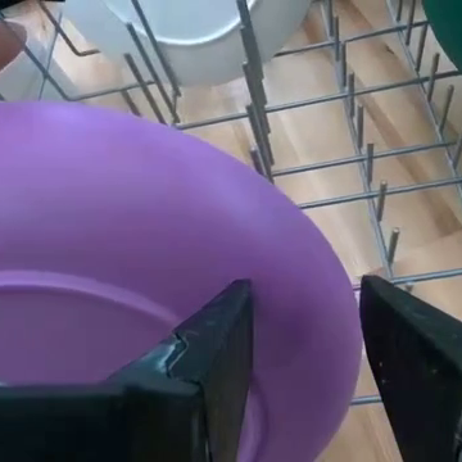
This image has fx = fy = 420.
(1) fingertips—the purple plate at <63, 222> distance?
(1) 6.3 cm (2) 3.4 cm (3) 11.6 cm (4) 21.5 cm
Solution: (1) 6.3 cm
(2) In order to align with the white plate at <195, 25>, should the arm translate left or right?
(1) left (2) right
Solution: (1) left
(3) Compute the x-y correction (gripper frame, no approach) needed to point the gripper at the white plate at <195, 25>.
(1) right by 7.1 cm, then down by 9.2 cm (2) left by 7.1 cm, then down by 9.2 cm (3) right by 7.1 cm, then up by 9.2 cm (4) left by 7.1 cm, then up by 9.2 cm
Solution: (4) left by 7.1 cm, then up by 9.2 cm
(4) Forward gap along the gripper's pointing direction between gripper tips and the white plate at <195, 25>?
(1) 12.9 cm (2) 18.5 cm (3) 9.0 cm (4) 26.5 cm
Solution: (4) 26.5 cm
